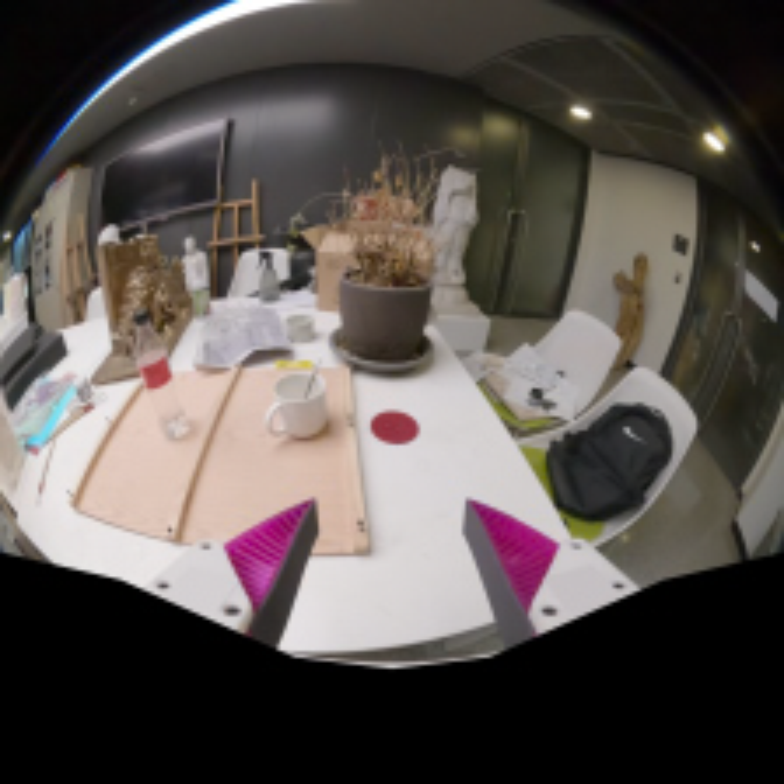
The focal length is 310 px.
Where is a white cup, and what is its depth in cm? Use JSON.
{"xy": [302, 418], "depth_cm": 47.7}
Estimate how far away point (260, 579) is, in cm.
8.0
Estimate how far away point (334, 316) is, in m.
1.000
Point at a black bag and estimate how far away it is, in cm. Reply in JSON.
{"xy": [600, 470], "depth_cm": 73.8}
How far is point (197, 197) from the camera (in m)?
1.745
